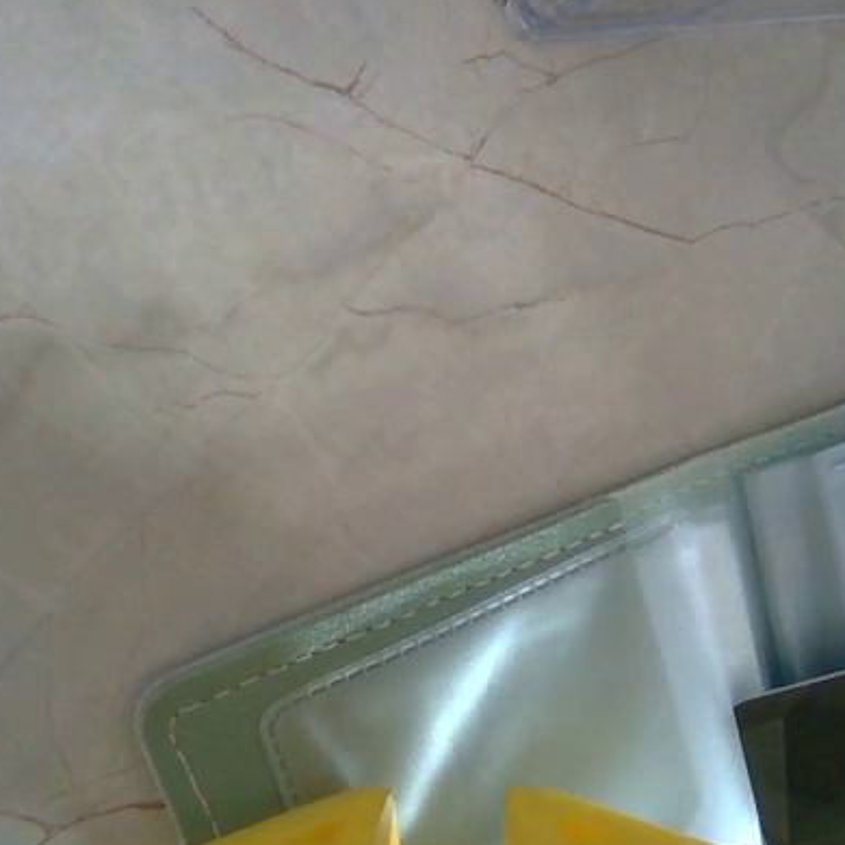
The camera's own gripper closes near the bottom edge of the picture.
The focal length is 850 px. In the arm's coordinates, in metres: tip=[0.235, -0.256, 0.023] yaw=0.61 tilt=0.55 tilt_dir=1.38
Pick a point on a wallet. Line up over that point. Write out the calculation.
Wallet: at (575, 655)
Spot straight below the gripper: (426, 812)
Error right in the picture ~ 0.019 m
Error up in the picture ~ 0.017 m
Picture right, in the arm's axes = (cos(yaw), sin(yaw)) = (cos(0.61), sin(0.61)) = (0.820, 0.573)
Picture up, in the arm's axes = (-sin(yaw), cos(yaw)) = (-0.573, 0.820)
Move = error right * picture right + error up * picture up = 0.019 * (0.820, 0.573) + 0.017 * (-0.573, 0.820) = (0.006, 0.025) m
New position = tip + move = (0.235, -0.256) + (0.006, 0.025) = (0.241, -0.231) m
Length of the move = sqrt(0.006**2 + 0.025**2) = 0.026 m
Already lined up (within 0.02 m)? 0.026 >= 0.02, so no
